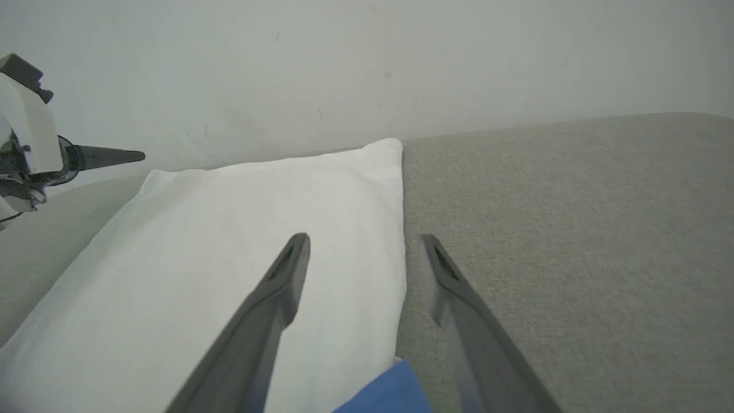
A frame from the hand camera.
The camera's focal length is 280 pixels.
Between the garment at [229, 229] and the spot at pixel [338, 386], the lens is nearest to the spot at pixel [338, 386].
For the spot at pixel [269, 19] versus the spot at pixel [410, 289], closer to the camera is the spot at pixel [410, 289].
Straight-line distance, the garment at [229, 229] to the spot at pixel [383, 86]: 33 cm.
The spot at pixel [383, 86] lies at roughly 46 cm from the camera.
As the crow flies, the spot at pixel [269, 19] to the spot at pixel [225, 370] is 47 cm.
